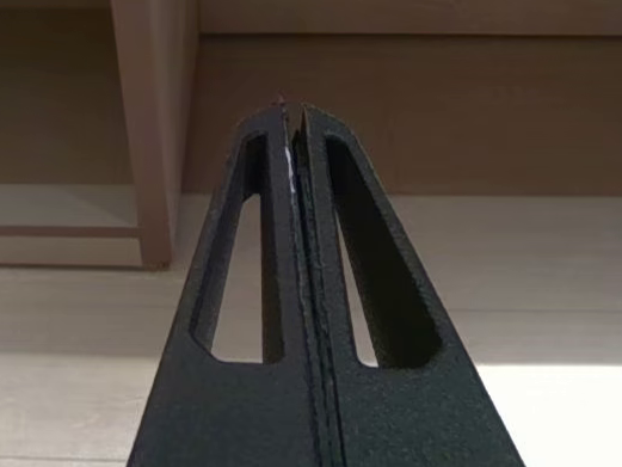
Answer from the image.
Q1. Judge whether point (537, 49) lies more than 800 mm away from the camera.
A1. Yes

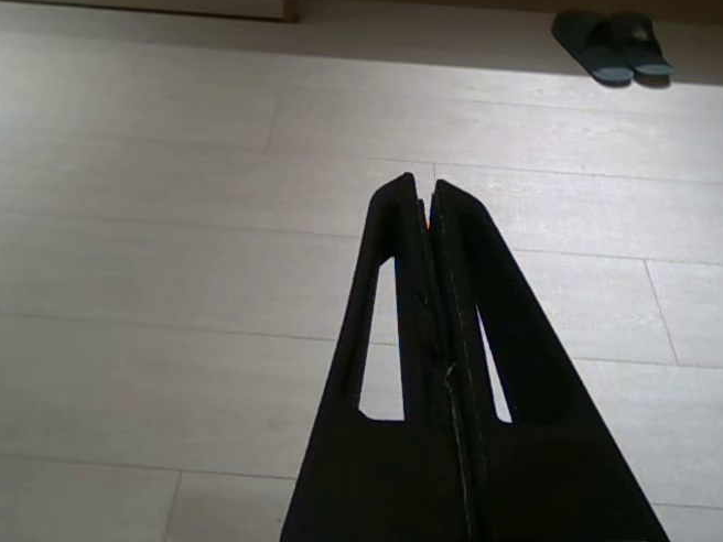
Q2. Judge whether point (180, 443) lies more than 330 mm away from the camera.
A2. Yes

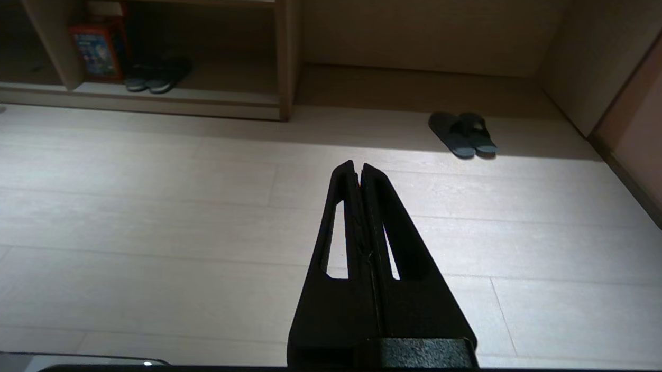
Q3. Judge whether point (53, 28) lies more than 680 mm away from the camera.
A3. Yes

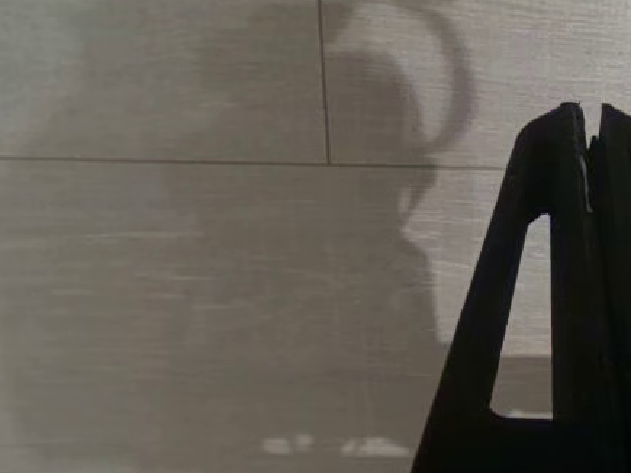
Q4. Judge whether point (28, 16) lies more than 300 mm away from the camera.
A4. Yes

